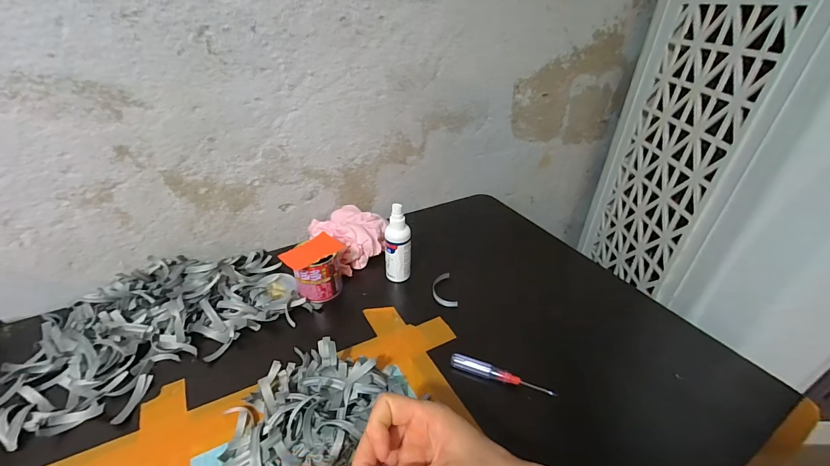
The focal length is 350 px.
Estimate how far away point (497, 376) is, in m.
0.41
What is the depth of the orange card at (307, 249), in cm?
49.9
